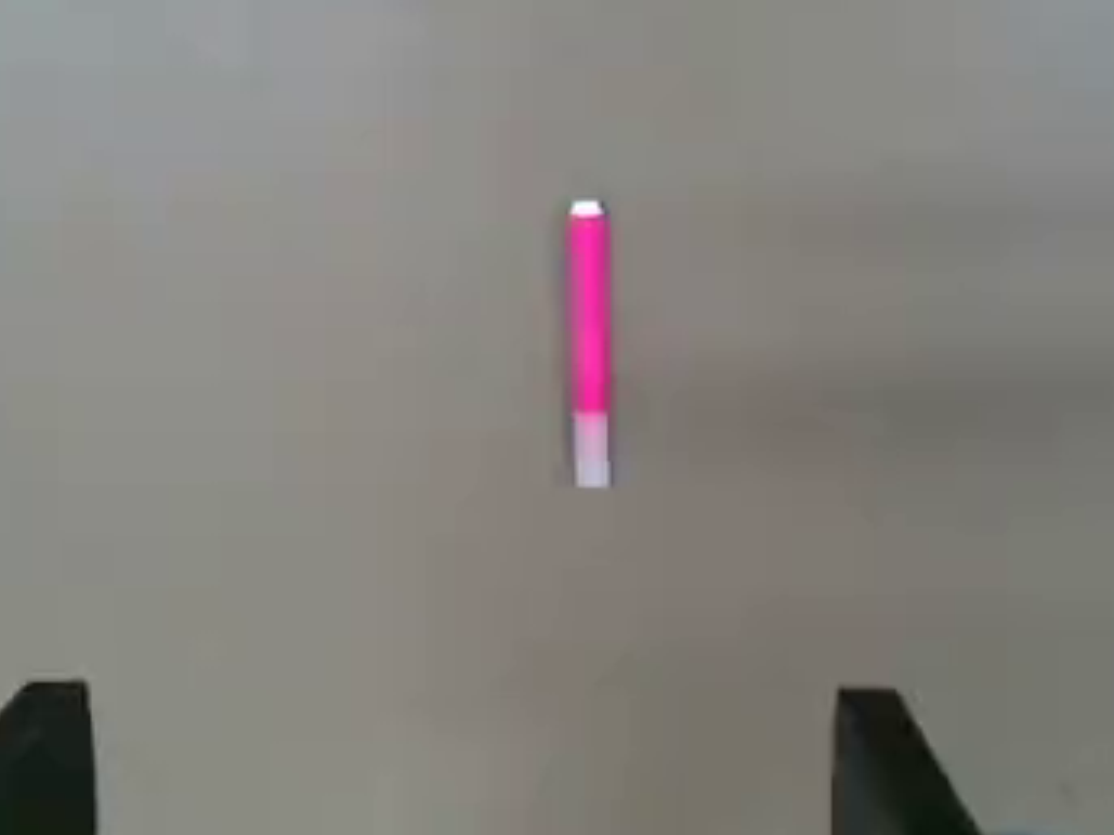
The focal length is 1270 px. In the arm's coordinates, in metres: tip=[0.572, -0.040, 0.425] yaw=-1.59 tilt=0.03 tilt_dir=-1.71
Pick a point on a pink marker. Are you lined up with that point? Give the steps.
Pink marker: at (586, 216)
Going straight down, the gripper lands at: (512, 288)
Error right in the image ≈ 0.033 m
Error up in the image ≈ 0.034 m
Image right, in the arm's axes = (cos(yaw), sin(yaw)) = (cos(-1.59), sin(-1.59)) = (-0.019, -1.000)
Image up, in the arm's axes = (-sin(yaw), cos(yaw)) = (1.000, -0.019)
Move = error right × image right + error up × image up = 0.033 × (-0.019, -1.000) + 0.034 × (1.000, -0.019) = (0.033, -0.034) m
New position = tip + move = (0.572, -0.040) + (0.033, -0.034) = (0.605, -0.074) m
Distance to move = √(0.033² + (-0.034)²) = 0.047 m
Lined up (within 0.02 m)? 0.047 ≥ 0.02, so no
